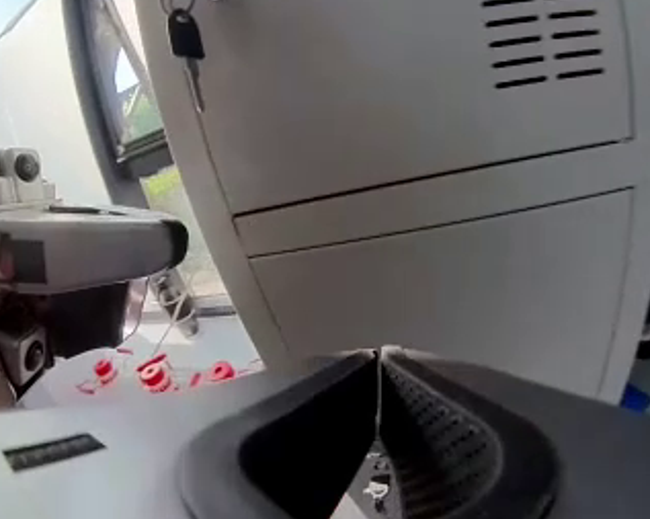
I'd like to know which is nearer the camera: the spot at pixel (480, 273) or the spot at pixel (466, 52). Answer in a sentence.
The spot at pixel (466, 52) is in front.
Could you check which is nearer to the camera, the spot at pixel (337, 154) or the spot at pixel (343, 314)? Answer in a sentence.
I'd say the spot at pixel (337, 154).
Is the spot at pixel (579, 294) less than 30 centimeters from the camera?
Yes.
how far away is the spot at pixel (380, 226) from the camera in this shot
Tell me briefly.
18.4 centimeters or so.
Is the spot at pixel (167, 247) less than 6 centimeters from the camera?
No.
